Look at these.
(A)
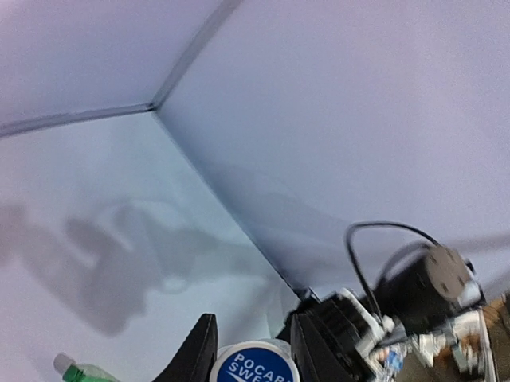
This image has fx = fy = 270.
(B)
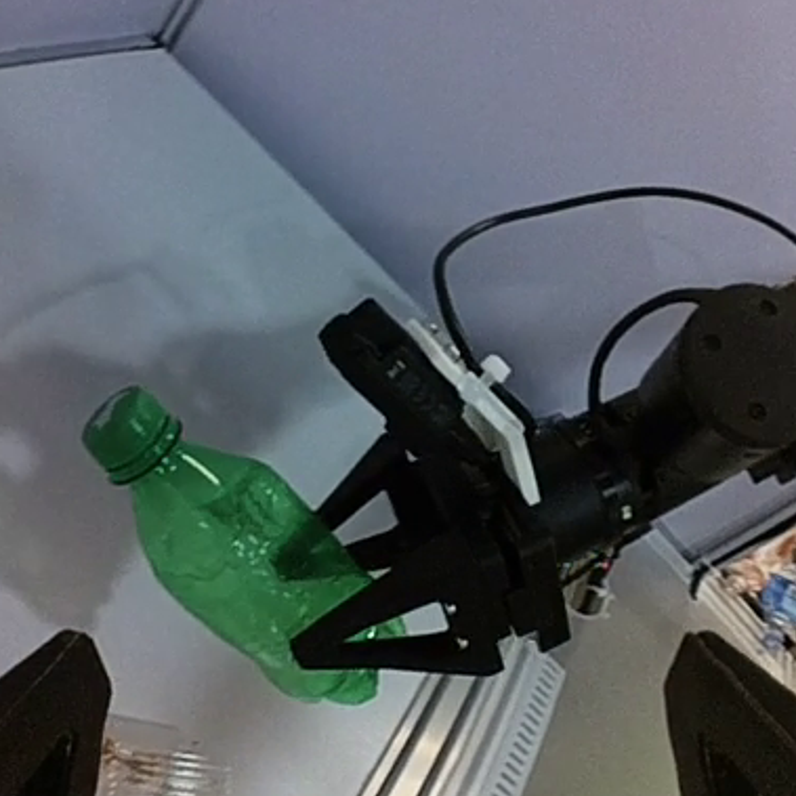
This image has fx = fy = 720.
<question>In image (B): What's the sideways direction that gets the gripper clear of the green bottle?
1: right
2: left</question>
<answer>1: right</answer>
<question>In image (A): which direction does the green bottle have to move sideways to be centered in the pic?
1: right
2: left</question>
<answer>1: right</answer>
